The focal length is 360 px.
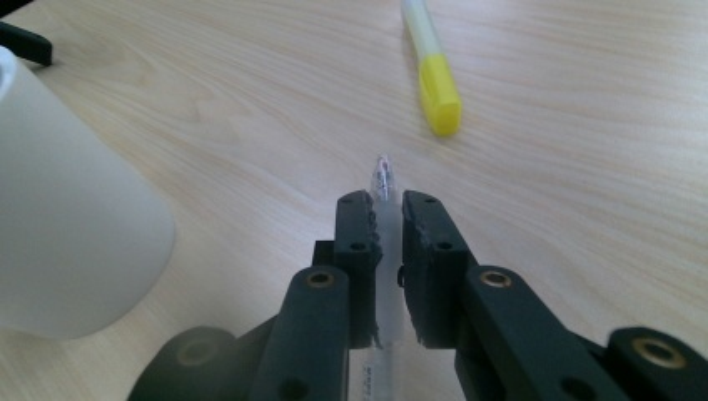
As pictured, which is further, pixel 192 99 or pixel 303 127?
pixel 192 99

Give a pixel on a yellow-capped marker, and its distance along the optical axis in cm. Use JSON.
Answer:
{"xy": [433, 71], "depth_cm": 19.1}

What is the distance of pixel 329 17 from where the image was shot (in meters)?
0.287

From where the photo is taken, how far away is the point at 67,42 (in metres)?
0.344

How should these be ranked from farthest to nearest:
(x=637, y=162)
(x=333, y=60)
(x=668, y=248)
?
(x=333, y=60)
(x=637, y=162)
(x=668, y=248)

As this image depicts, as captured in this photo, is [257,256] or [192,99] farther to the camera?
[192,99]

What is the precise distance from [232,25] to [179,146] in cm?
13.7

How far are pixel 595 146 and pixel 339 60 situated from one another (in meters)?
0.164

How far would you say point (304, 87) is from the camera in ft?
0.790

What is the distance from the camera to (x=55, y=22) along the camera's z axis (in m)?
0.376

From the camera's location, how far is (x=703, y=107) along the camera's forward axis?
0.178 meters

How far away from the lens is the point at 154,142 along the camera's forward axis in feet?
0.774

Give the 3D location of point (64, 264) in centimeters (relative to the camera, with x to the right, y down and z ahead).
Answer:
(-10.8, 2.4, 13.5)

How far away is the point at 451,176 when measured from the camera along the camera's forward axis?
0.592ft

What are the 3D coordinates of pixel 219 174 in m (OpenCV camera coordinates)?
(-0.077, -0.015, 0.209)

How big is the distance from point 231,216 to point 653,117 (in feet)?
0.722

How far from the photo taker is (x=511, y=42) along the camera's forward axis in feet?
0.759

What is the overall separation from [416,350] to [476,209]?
70 mm

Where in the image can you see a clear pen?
(381, 177)
